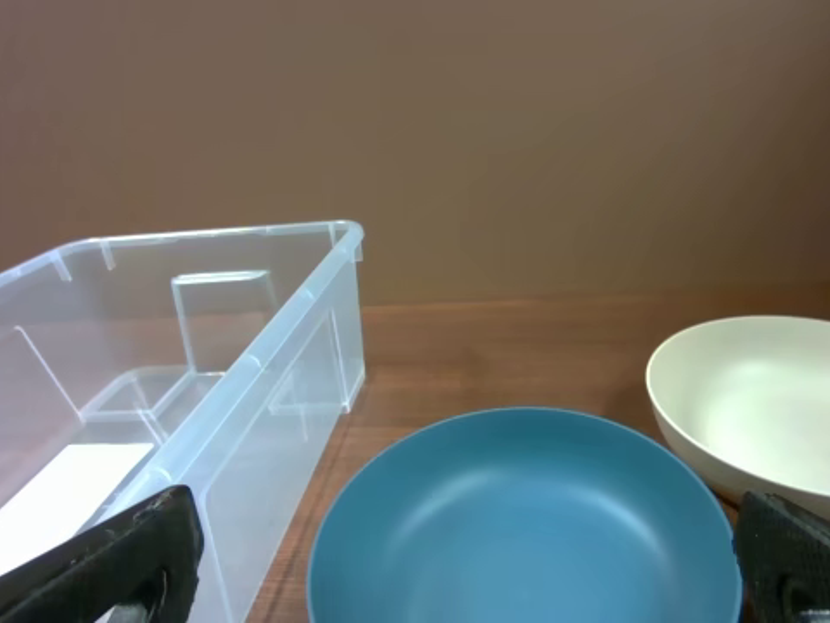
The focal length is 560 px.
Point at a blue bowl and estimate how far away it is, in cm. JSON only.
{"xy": [524, 518], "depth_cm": 33.7}
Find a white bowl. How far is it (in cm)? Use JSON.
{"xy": [817, 414], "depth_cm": 40.4}
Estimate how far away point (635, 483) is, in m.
0.33
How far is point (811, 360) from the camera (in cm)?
43.3
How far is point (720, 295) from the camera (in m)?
0.60
